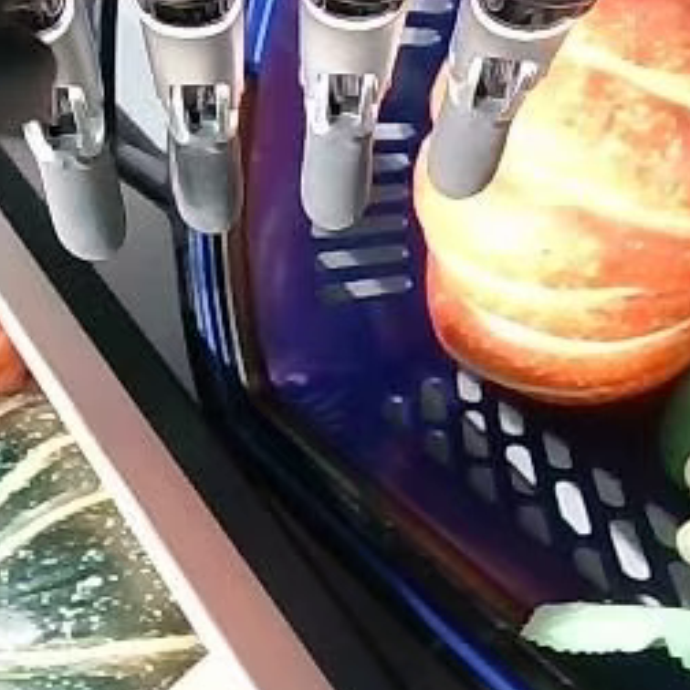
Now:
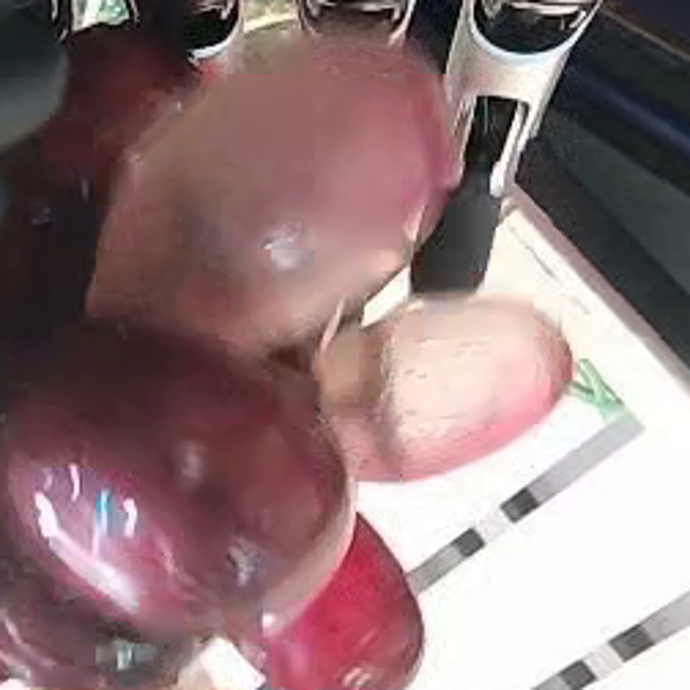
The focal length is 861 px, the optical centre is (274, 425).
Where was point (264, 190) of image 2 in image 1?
out of view
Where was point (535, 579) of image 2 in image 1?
out of view
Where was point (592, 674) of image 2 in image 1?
out of view
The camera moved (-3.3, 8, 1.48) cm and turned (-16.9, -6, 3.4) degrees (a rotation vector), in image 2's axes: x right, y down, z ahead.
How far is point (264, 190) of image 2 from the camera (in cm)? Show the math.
Same point in image 1: out of view, so can't triangulate
Depth by eye: about 9.4 cm
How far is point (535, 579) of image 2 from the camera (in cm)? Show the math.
Same point in image 1: out of view, so can't triangulate
Depth by eye: about 38.5 cm
